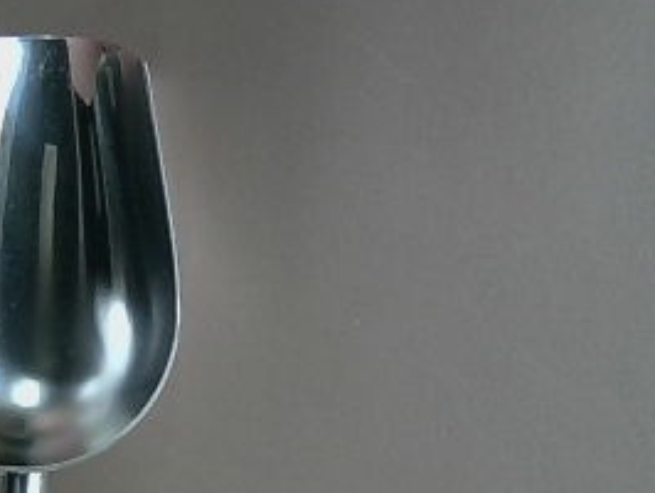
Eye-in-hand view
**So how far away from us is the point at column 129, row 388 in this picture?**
35.4cm

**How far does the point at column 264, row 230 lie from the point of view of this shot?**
39.4cm

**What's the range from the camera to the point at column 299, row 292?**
39.5cm

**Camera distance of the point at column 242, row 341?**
39.2cm

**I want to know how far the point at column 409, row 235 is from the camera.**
39.8cm

